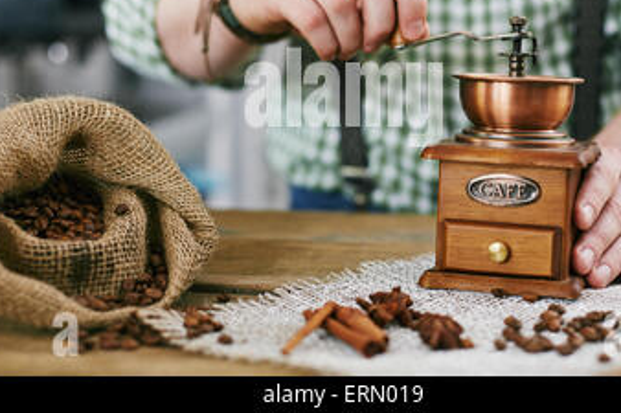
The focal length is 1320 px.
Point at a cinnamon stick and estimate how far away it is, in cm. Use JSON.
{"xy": [355, 338], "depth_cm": 80.9}
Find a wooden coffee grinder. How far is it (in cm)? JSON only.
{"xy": [511, 182], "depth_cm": 94.1}
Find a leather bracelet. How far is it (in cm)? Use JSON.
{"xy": [223, 6], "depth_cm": 113.8}
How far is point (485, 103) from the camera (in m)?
0.938
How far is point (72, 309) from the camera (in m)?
0.823
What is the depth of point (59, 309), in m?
0.820
